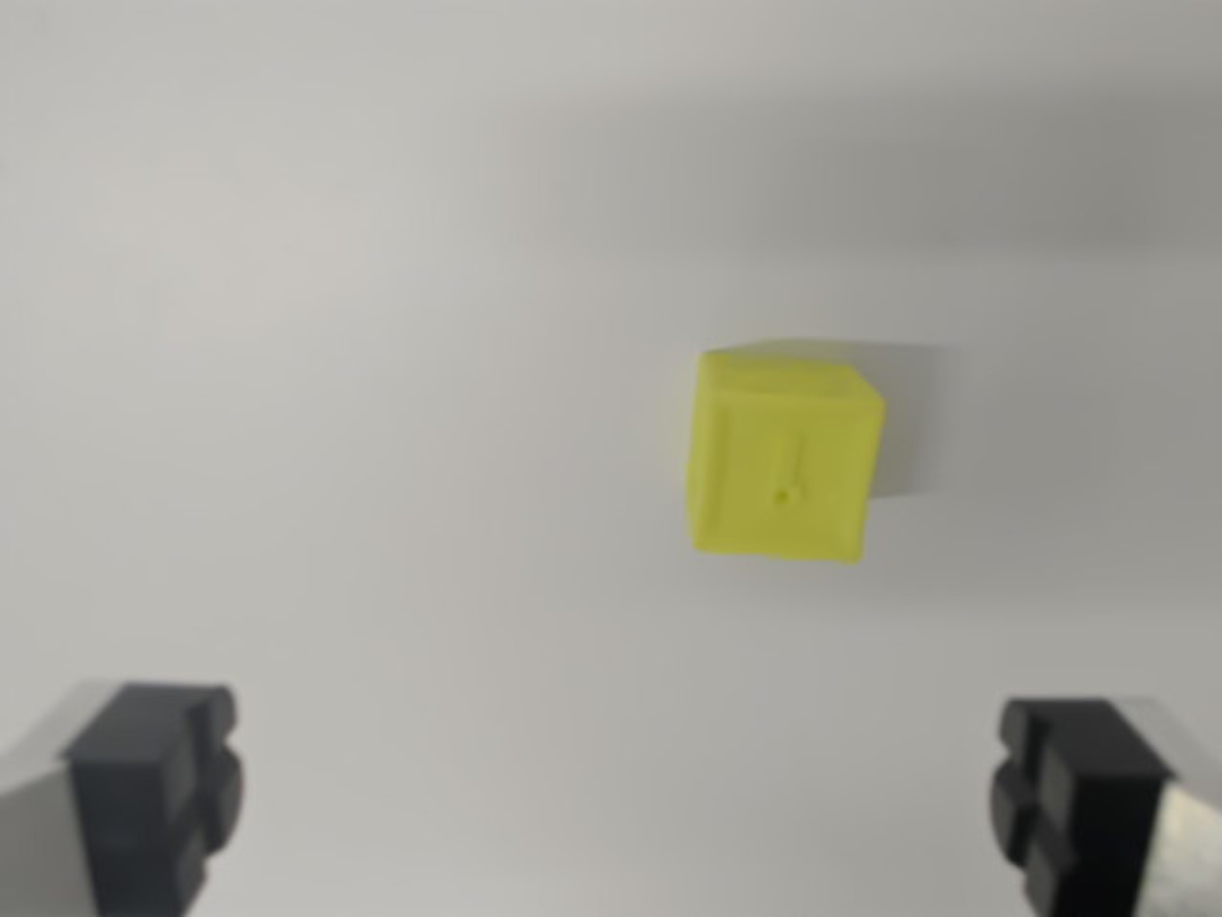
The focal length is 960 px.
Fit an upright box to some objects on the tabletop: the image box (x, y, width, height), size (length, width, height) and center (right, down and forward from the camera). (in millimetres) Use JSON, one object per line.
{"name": "yellow cube", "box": [687, 352, 199, 212], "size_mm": [57, 56, 51], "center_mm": [55, -4, 326]}

